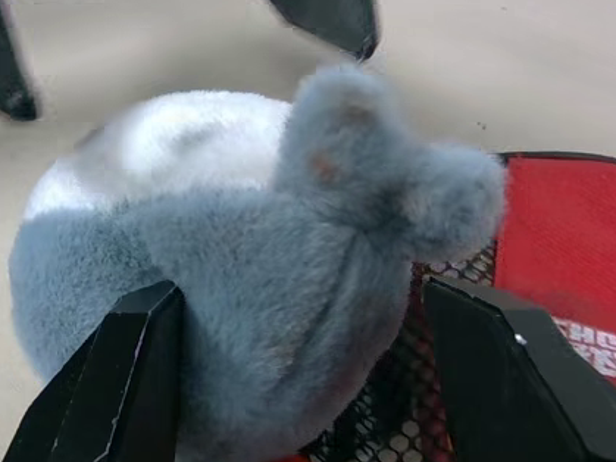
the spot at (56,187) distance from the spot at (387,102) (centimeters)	7
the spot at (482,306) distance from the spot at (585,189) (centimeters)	10
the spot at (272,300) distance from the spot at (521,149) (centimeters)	15
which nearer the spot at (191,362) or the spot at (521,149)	spot at (191,362)
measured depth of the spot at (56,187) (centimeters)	11
